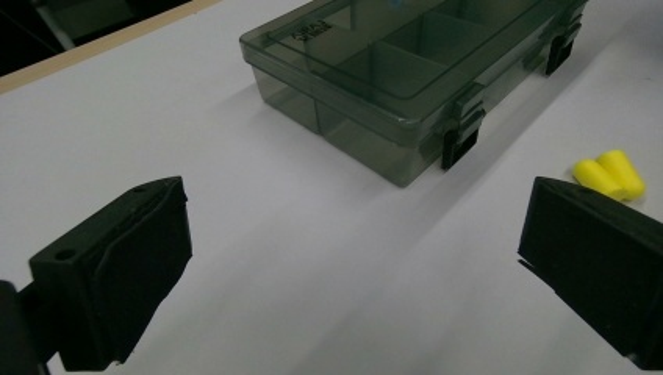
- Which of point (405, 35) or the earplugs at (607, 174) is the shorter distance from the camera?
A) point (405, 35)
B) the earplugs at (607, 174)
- B
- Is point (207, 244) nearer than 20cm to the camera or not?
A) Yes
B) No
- A
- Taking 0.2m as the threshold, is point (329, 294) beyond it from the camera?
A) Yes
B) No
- B
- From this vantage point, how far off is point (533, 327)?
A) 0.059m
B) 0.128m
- B
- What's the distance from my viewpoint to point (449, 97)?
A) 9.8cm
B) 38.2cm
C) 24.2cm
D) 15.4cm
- D
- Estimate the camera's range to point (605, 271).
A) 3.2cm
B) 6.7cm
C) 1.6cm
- B
